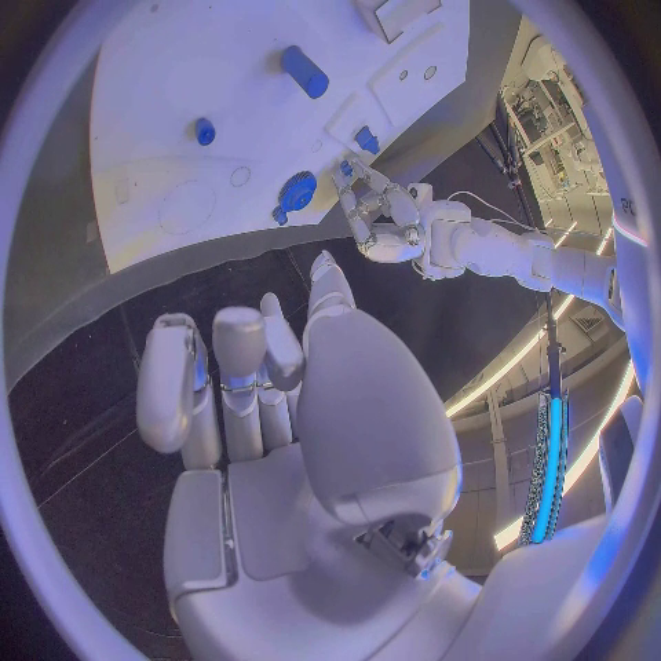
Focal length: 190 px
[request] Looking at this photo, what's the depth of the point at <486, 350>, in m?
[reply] 0.790
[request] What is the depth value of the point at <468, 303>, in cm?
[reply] 73.8
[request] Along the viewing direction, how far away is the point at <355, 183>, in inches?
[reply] 13.6
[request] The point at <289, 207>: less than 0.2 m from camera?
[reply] no
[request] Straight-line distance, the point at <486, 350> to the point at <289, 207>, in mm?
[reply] 1122
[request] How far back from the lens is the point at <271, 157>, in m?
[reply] 0.170
